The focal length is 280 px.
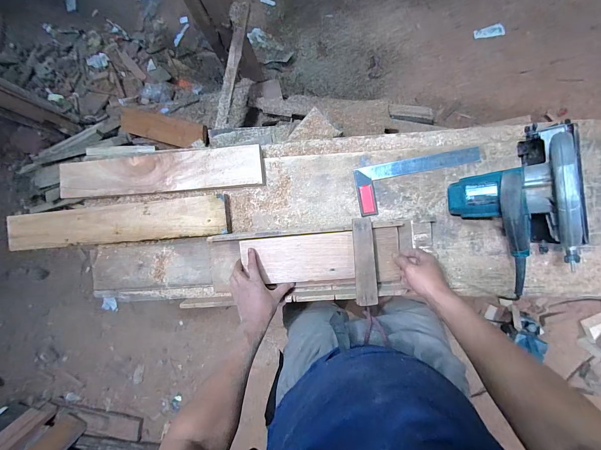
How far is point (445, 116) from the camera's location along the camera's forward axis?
1545 mm

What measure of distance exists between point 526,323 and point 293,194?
1171mm

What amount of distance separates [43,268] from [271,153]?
1629 millimetres

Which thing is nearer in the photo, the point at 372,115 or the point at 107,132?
the point at 372,115

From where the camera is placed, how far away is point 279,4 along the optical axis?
162.9 cm

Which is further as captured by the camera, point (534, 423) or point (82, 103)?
point (82, 103)

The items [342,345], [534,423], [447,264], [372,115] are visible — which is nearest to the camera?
[534,423]

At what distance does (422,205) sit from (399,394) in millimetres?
495

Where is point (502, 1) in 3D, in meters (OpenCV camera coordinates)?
(1.162, -1.291, 1.627)

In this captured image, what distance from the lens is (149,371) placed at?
4.761 ft

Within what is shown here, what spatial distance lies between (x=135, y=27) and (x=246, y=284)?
1.91m

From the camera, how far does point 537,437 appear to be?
0.33 metres

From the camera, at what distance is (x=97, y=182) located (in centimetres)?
80.9

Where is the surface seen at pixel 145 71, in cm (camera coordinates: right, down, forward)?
(-83.9, -83.3, 152.8)

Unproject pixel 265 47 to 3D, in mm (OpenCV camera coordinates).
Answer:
(-201, -1015, 1616)

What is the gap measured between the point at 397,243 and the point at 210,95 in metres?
1.01

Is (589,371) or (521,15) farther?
(521,15)

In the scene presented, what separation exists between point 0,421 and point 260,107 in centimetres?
208.8

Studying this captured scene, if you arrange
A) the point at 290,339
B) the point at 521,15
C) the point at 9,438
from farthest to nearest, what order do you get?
1. the point at 521,15
2. the point at 9,438
3. the point at 290,339

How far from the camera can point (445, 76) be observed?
5.002 ft

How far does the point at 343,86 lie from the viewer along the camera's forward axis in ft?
5.28

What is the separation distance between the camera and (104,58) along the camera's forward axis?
155.3 cm

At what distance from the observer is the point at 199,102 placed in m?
1.19
